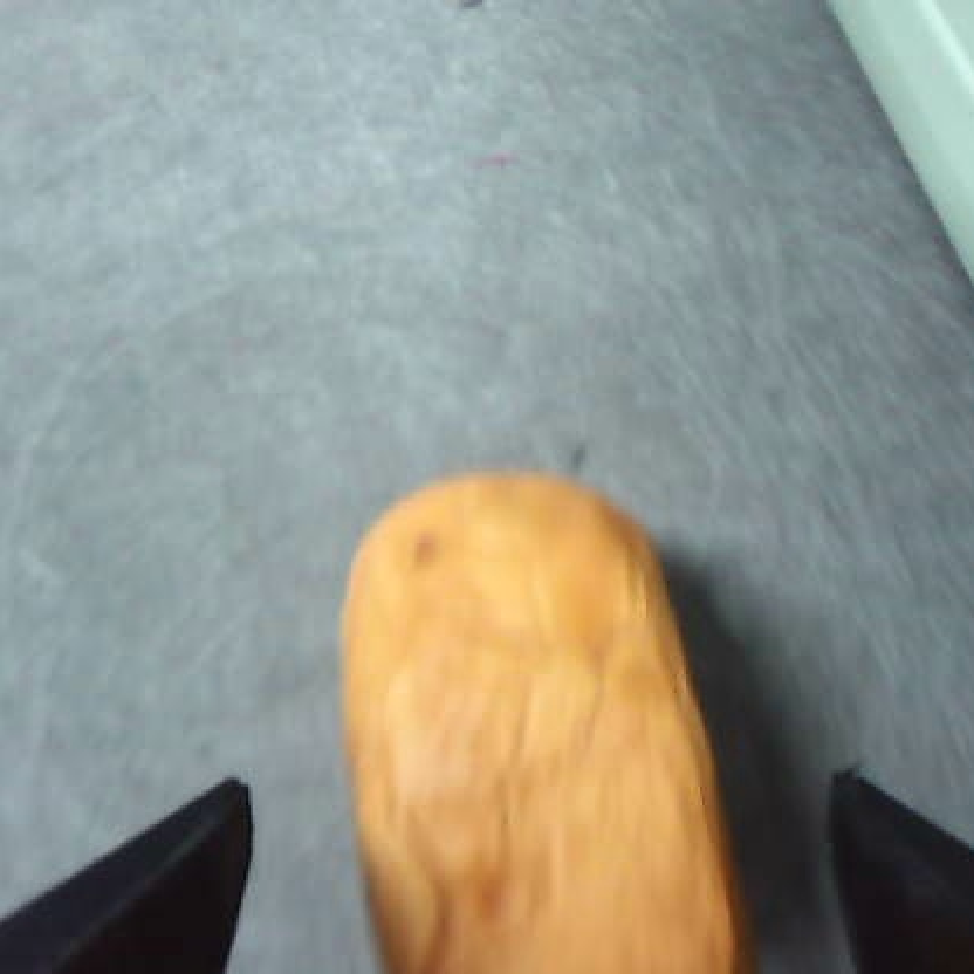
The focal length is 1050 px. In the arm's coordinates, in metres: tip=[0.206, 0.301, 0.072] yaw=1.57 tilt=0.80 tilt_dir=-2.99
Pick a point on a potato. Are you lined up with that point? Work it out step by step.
Potato: pixel (544, 799)
Where the gripper would land if lowered straight down: (547, 812)
Error right in the picture ≈ 0.000 m
Error up in the picture ≈ 0.001 m
Picture right, in the arm's axes = (cos(yaw), sin(yaw)) = (cos(1.57), sin(1.57)) = (0.001, 1.000)
Picture up, in the arm's axes = (-sin(yaw), cos(yaw)) = (-1.000, 0.001)
Move = error right × picture right + error up × picture up = 0.000 × (0.001, 1.000) + 0.001 × (-1.000, 0.001) = (-0.001, 0.000) m
Goal = tip + move = (0.206, 0.301) + (-0.001, 0.000) = (0.205, 0.301) m
Length of the move = √((-0.001)² + 0.000²) = 0.001 m
Lined up (within 0.02 m)? 0.001 < 0.02, so yes
